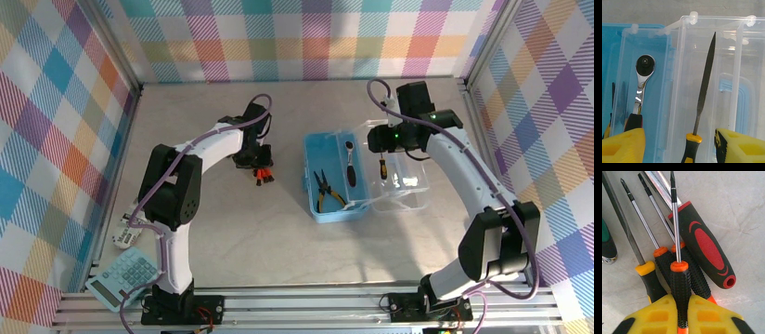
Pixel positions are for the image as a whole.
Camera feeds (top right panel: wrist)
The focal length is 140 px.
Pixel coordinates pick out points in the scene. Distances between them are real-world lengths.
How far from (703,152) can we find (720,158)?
193mm

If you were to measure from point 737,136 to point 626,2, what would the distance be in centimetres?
33.7

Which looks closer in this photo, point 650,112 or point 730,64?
point 650,112

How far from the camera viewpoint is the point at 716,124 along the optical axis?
10.06 inches

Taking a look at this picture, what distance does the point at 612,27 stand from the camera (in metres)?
0.222

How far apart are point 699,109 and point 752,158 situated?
0.092m

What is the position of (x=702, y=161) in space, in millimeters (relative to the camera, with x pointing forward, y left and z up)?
(254, -35, -146)

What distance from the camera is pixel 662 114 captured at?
197 millimetres

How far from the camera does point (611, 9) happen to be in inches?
11.87

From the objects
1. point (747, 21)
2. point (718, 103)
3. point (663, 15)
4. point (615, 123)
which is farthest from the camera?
point (663, 15)

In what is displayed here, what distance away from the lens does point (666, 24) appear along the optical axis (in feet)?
0.930

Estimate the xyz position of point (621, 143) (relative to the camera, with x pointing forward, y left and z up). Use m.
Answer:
(0.069, 0.031, -0.031)

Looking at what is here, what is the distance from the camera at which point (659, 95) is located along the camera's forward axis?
7.78 inches

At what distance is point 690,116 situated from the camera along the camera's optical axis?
26.3 centimetres

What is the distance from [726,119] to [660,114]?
0.411 feet

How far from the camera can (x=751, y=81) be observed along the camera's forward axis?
0.838 ft

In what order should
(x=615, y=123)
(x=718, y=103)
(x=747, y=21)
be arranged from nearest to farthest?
(x=747, y=21)
(x=615, y=123)
(x=718, y=103)

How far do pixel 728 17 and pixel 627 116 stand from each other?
17.4 cm

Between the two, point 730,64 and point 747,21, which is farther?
point 730,64

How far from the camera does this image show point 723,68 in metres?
0.262

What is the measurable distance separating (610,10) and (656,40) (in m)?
0.186

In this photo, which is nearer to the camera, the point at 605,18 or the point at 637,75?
the point at 637,75

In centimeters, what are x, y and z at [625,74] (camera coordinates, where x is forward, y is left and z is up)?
(18.9, 7.9, 0.9)
